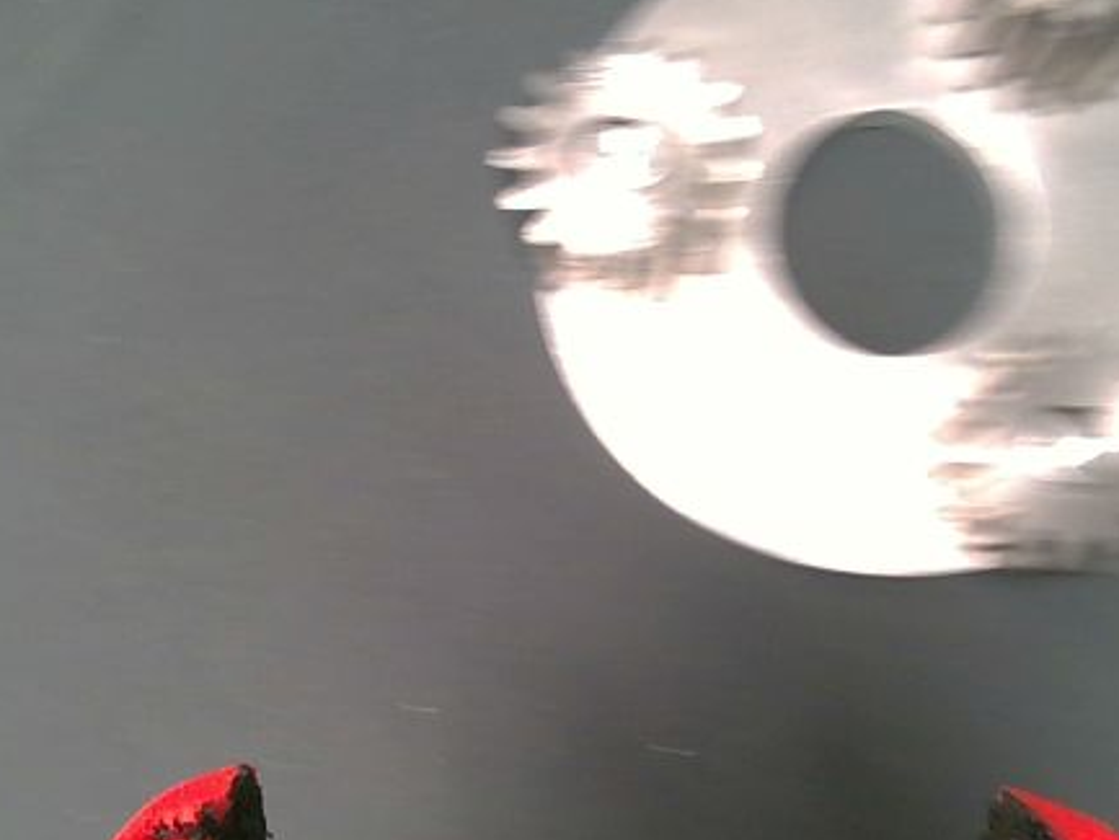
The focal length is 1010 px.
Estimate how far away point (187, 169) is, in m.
0.220
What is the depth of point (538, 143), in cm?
21.3
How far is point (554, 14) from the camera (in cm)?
21.5
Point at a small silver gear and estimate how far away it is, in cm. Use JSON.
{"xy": [631, 158], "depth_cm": 20.5}
